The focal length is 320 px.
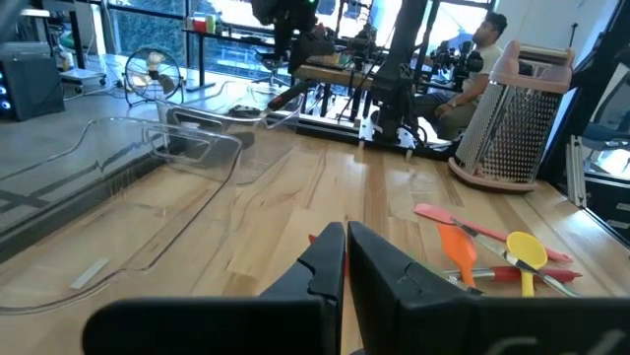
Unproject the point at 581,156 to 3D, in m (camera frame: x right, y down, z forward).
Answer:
(0.535, -0.050, 0.639)

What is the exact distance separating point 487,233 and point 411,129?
33.1 cm

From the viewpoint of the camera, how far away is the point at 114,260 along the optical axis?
307 millimetres

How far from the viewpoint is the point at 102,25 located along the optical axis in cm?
432.1

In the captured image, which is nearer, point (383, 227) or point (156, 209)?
point (156, 209)

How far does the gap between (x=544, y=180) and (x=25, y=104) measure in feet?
13.362

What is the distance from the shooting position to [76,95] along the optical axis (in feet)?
12.586

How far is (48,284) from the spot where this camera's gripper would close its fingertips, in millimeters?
299

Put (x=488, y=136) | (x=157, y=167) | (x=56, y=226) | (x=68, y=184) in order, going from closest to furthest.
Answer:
(x=56, y=226) < (x=68, y=184) < (x=157, y=167) < (x=488, y=136)

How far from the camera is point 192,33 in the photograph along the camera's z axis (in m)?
4.179

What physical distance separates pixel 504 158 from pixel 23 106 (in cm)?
399.2

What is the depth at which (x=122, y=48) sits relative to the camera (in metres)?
4.456

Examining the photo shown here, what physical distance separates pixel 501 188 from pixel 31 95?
13.247 feet

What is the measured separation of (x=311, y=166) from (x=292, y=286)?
0.528 m

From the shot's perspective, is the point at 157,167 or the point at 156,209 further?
the point at 157,167

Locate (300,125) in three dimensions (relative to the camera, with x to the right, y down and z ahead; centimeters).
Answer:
(-4.0, -13.3, 77.4)

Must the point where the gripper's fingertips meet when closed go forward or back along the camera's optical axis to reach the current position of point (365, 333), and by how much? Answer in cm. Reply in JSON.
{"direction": "back", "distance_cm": 2.8}

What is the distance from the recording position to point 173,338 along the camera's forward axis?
36 millimetres

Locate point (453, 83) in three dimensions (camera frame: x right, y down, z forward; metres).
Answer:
(0.901, -0.646, 2.104)

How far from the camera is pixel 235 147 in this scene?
0.561m

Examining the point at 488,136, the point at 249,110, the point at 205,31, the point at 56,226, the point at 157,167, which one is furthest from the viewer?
the point at 205,31

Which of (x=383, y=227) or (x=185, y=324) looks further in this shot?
(x=383, y=227)

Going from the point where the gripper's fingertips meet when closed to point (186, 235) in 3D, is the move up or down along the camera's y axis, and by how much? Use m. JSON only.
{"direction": "down", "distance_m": 0.042}

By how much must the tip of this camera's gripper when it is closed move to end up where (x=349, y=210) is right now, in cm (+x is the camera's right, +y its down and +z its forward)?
(3.7, 2.4, 35.5)

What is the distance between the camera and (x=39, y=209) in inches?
13.39

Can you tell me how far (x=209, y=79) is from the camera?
457.2cm

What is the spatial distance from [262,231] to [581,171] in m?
0.647
